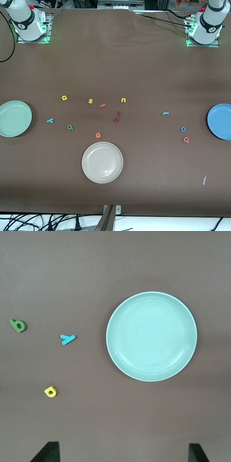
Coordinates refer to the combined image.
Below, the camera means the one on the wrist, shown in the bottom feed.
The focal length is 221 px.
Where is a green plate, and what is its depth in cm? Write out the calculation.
Pixel: (152, 337)
Endpoints: (106, 336), (197, 336)
Span in pixels = 197 − 106 = 91 px
Actual span ≈ 19.8 cm
Distance = focal length × actual span ÷ span in pixels = 221 × 19.8 ÷ 91 = 48.1 cm
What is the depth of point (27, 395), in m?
0.548
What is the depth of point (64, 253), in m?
0.448
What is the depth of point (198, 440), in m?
0.590
